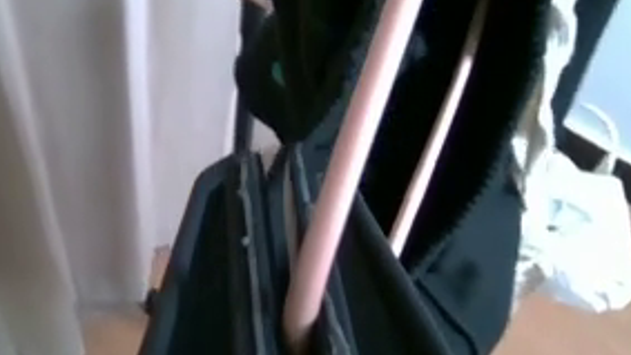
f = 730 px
The actual distance between the spot at (59, 206) and the spot at (143, 119) is close to 7.5 in.
The actual distance between the spot at (18, 273) and the spot at (192, 99) is close to 14.4 in.
The actual distance between the spot at (79, 231) and the spot at (598, 275) is close to 31.3 in.
The estimated depth of the spot at (79, 231) from the camera is 43.9 in.
In this image, the depth of the spot at (192, 99) is roughly 43.5 in.
The spot at (143, 119) has a depth from the camera of 39.3 in.
The camera sees the spot at (47, 286) at a depth of 41.4 in.
In camera coordinates, the spot at (59, 206) has a depth of 40.8 in.
